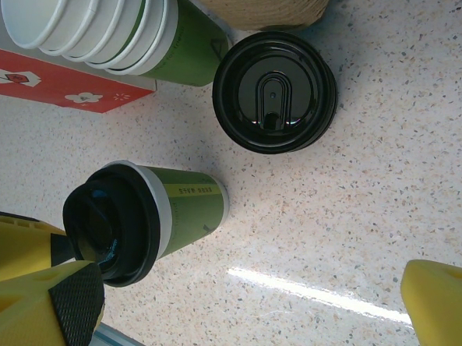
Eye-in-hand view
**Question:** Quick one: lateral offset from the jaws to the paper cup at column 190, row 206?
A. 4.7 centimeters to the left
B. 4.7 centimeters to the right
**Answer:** A.

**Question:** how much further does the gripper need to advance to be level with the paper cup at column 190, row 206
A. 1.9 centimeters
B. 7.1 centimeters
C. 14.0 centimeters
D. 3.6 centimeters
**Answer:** C.

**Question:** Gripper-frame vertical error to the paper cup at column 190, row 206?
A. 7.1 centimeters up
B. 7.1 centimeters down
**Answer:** B.

